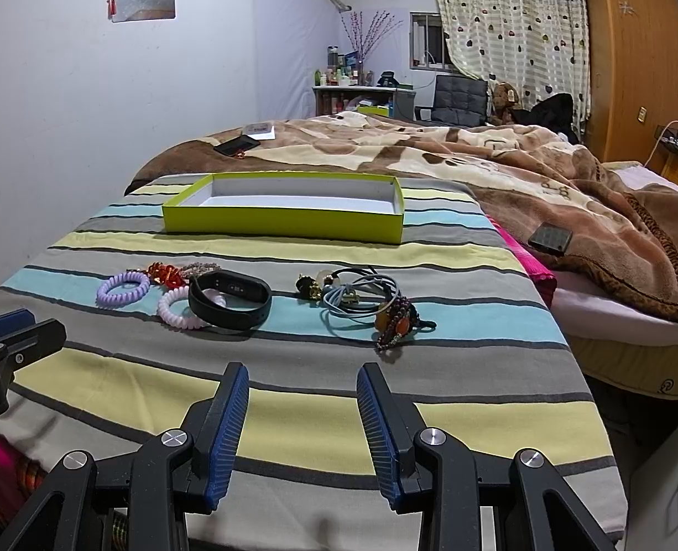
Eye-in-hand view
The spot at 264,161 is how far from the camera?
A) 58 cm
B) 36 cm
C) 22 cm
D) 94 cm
D) 94 cm
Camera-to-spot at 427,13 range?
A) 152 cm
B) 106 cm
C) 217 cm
C) 217 cm
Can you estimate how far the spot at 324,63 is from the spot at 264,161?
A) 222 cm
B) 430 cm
A) 222 cm
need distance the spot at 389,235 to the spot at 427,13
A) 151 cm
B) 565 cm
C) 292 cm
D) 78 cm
C) 292 cm
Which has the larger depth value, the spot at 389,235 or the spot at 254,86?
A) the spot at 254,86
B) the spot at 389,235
A) the spot at 254,86
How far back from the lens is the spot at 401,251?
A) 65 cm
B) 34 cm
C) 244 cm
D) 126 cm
B) 34 cm
